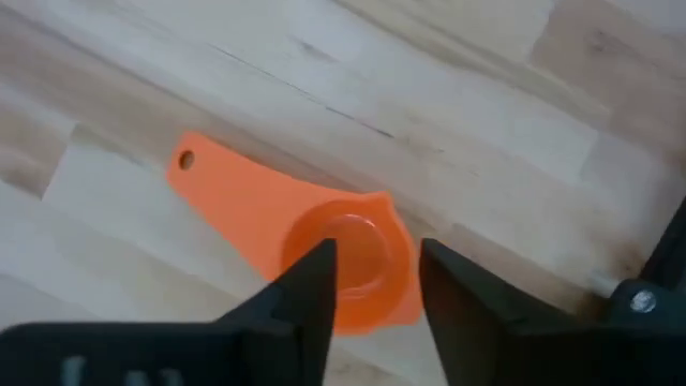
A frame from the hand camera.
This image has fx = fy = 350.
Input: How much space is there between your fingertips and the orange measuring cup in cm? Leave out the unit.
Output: 6.3
